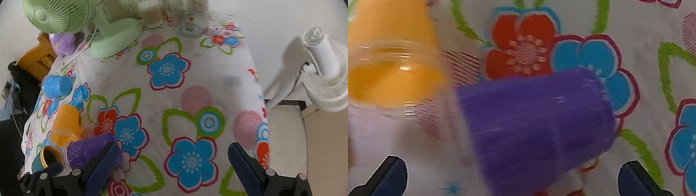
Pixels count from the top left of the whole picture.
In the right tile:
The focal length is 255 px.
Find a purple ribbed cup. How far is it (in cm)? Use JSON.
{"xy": [537, 133], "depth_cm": 10.6}
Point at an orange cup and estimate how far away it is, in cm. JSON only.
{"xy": [390, 44], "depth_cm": 11.3}
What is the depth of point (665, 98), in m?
0.171
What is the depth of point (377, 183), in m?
0.085
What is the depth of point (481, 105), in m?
0.107
